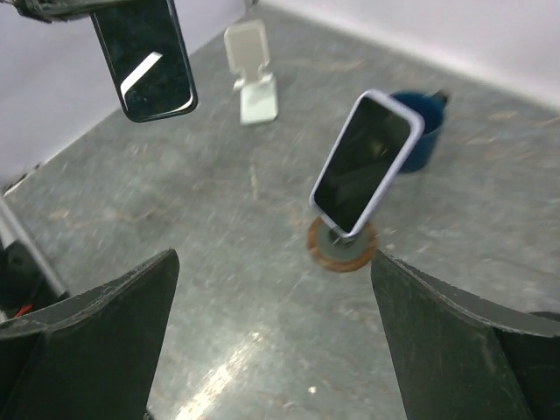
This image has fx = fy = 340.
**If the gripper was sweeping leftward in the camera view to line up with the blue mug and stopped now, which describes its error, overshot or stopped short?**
overshot

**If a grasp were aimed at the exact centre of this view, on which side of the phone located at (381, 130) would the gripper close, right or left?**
left

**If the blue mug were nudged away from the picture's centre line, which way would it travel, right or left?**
right

